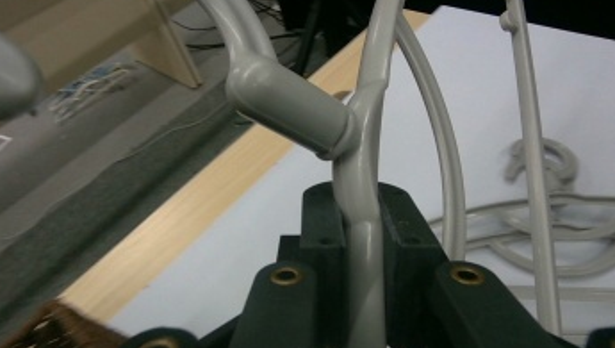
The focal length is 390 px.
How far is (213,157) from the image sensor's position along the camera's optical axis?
1.484m

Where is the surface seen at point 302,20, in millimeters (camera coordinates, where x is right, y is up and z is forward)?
(-19, 587, 1507)

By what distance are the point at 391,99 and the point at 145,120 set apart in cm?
147.1

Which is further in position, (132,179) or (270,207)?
(132,179)

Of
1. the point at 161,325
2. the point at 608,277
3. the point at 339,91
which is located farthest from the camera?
the point at 339,91

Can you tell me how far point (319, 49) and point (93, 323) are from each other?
1474 millimetres

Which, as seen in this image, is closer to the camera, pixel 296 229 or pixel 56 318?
pixel 56 318

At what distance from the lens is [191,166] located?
4.852 ft

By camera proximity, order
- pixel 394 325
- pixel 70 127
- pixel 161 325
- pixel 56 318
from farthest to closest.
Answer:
pixel 70 127, pixel 161 325, pixel 56 318, pixel 394 325

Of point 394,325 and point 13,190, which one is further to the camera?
point 13,190

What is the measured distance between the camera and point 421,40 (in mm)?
574

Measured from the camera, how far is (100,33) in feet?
4.648

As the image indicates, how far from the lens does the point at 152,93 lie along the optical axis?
1.843 meters

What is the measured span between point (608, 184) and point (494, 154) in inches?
4.29

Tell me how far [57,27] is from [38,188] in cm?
65.7

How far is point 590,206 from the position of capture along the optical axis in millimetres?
358

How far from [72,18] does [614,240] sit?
1568 mm

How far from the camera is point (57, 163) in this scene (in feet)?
5.455

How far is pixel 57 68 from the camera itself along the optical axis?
4.501 feet

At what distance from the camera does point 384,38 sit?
0.112 metres

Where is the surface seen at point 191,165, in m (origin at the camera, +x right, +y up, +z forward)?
(-0.437, 0.032, 1.484)

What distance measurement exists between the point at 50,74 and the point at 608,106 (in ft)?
5.115

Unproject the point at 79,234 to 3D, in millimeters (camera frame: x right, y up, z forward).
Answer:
(-805, -216, 1381)
